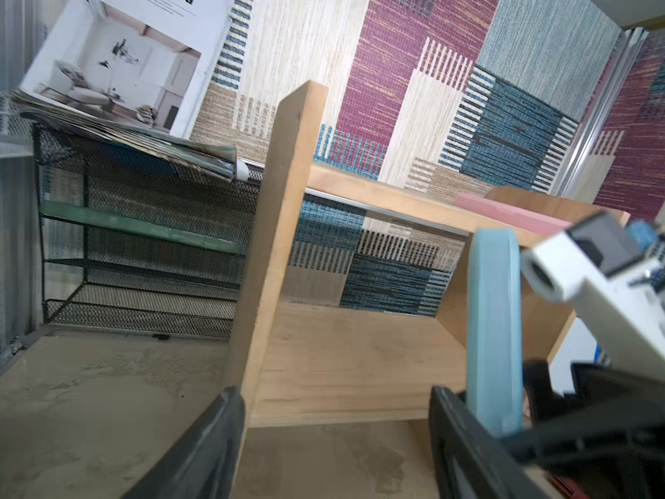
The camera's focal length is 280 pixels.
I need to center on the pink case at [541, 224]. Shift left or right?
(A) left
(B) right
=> B
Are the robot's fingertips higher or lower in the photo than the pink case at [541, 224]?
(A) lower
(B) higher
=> A
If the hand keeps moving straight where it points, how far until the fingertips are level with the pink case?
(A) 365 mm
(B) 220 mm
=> B
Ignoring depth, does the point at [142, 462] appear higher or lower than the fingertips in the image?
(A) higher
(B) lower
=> B
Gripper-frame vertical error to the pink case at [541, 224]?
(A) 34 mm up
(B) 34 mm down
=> B
